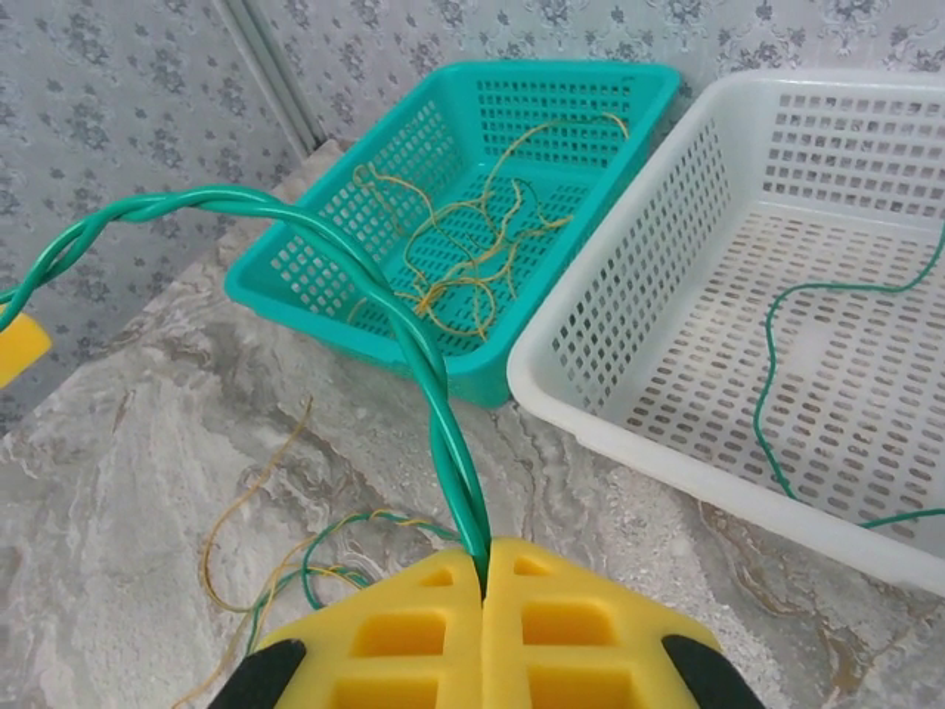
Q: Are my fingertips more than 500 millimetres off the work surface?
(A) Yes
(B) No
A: (B) No
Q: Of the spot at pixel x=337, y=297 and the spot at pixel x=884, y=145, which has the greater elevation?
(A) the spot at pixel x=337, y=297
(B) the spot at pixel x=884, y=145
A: (B) the spot at pixel x=884, y=145
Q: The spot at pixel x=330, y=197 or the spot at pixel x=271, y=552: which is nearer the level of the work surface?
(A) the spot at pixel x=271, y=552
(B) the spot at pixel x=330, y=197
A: (A) the spot at pixel x=271, y=552
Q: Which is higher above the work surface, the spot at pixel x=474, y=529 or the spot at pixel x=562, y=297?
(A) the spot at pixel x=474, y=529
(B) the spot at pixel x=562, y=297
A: (A) the spot at pixel x=474, y=529
